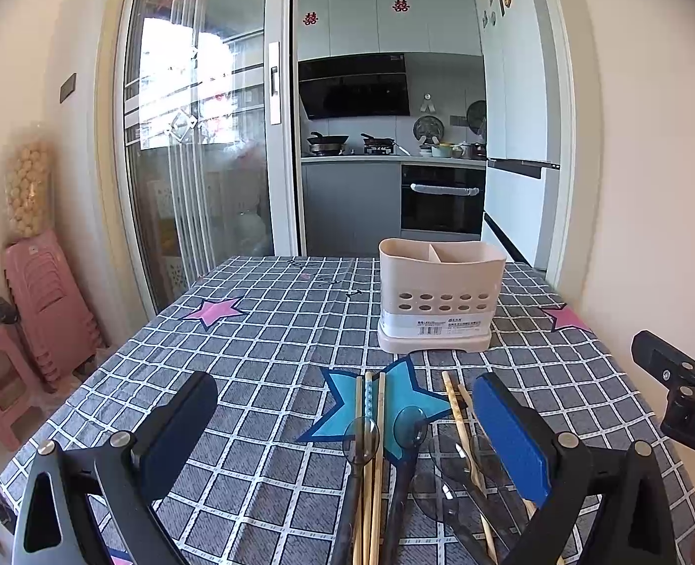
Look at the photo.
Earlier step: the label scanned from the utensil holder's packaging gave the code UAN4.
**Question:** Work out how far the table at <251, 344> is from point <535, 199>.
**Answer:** Just about 76.2 centimetres.

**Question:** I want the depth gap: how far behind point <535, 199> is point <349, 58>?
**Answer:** 116.3 centimetres behind.

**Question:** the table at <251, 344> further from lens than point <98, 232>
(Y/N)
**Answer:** N

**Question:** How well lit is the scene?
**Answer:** Bright, with daylight through the glass

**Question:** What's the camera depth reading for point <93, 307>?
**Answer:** 107.4 centimetres or so.

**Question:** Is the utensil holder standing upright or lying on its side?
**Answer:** The utensil holder is standing upright.

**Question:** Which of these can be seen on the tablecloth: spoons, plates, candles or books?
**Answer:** Spoons

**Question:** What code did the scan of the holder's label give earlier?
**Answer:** The scan gave the code UAN4.

